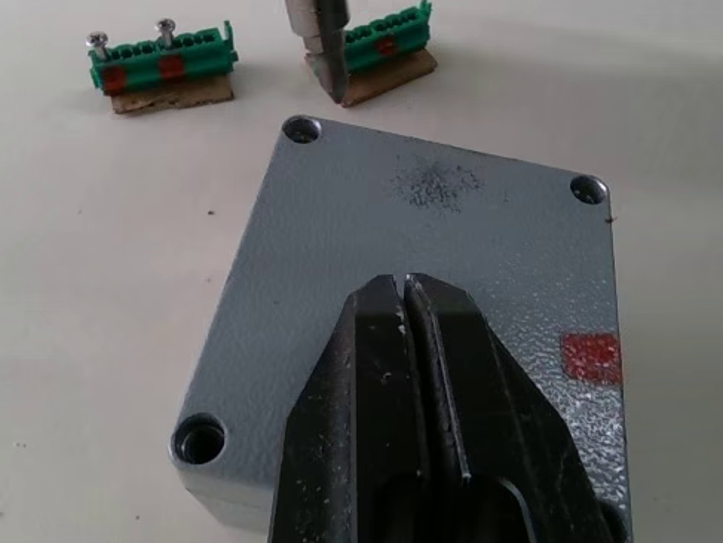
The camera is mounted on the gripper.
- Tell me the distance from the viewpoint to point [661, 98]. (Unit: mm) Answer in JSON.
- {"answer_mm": 226}
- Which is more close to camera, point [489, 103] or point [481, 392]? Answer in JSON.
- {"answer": "point [481, 392]"}
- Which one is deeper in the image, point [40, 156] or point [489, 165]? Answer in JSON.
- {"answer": "point [40, 156]"}
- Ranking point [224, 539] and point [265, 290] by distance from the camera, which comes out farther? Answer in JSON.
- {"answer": "point [224, 539]"}
